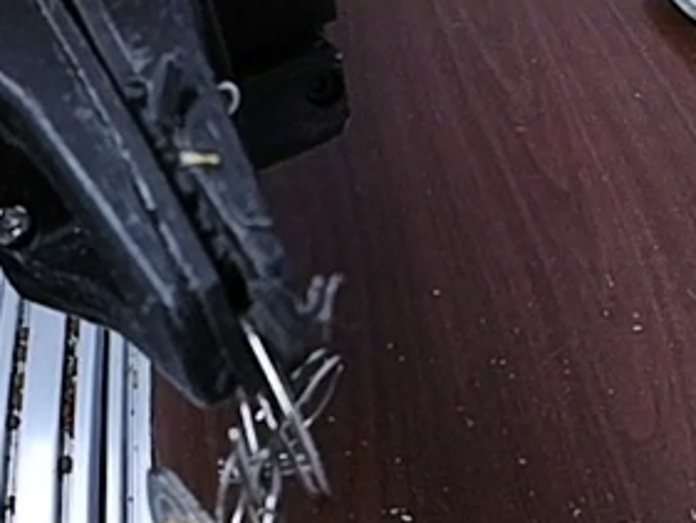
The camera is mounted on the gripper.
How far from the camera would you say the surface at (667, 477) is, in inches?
16.9 inches
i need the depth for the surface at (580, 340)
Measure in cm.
48.1 centimetres
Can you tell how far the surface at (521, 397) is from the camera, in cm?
45.2 centimetres
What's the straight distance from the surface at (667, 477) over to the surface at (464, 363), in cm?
13.1 centimetres
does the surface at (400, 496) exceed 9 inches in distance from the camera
yes
